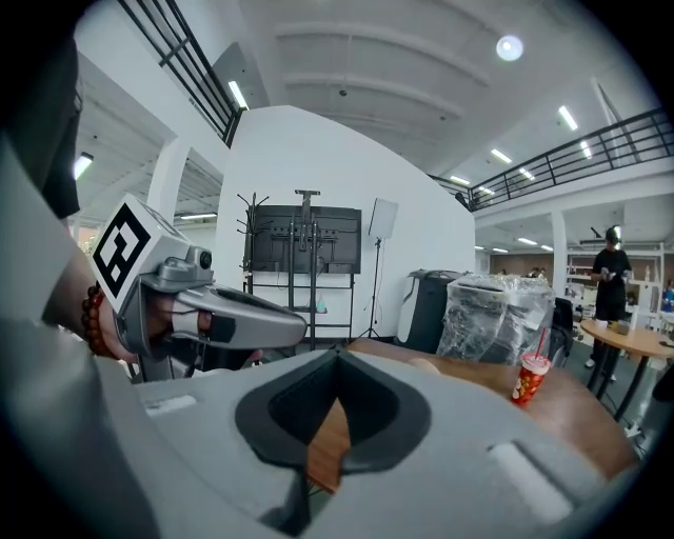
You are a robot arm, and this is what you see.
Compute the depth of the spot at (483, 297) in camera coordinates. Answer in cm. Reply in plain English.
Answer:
In camera coordinates, the spot at (483, 297) has a depth of 57.5 cm.
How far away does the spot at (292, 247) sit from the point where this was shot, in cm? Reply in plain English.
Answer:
The spot at (292, 247) appears at a camera distance of 135.6 cm.
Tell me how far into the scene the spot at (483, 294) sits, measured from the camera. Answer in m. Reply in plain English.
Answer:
Along the camera's viewing axis, the spot at (483, 294) is 0.576 m out.
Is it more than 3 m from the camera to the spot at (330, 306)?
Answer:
No.
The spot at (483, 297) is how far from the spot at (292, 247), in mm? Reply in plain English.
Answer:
In the real scene, the spot at (292, 247) and the spot at (483, 297) are separated by 1365 mm, point to point.
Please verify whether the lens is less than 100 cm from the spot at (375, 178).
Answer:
No.
